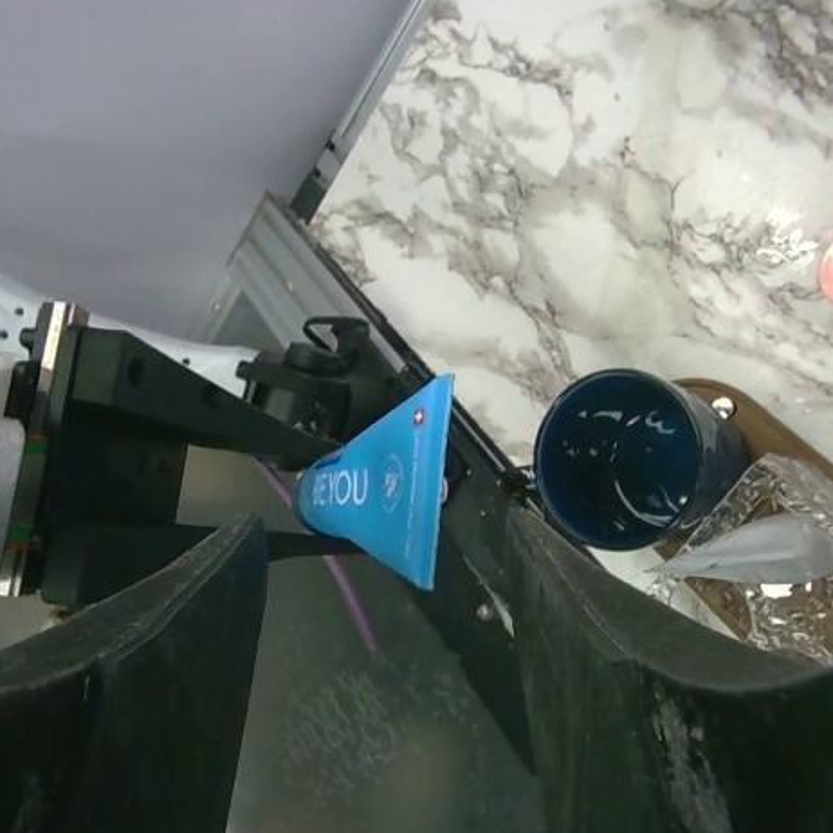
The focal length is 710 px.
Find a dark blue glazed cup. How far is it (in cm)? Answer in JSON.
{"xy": [637, 458], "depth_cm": 41.7}
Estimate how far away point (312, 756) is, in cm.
62.9
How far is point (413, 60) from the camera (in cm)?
61.3
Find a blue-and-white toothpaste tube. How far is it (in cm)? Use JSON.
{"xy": [374, 494], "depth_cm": 18.4}
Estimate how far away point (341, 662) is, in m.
0.61
